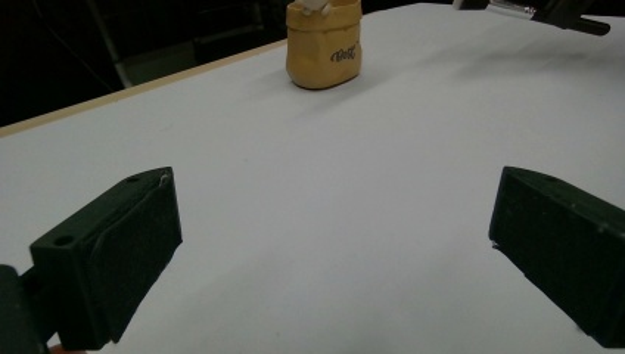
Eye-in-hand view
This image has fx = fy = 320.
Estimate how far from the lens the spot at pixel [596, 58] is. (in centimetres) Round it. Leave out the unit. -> 35
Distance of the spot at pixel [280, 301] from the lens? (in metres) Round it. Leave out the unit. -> 0.15
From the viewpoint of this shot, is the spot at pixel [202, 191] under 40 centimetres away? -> Yes
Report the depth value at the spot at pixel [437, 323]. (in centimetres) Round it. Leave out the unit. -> 14
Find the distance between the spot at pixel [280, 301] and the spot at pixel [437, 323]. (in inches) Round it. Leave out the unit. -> 3
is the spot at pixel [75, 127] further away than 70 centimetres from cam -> No
